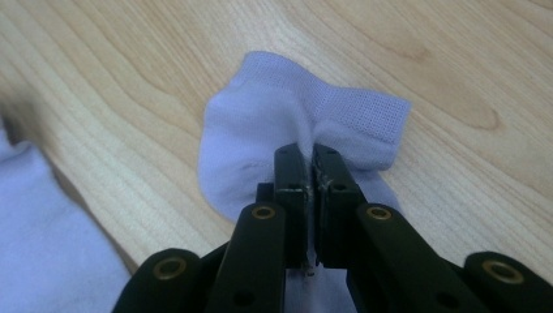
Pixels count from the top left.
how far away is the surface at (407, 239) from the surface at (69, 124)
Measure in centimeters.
13.3 cm.
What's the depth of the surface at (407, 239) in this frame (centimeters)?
6.1 cm.
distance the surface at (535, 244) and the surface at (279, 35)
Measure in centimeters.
13.6 cm.
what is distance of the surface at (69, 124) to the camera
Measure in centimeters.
11.9 cm.
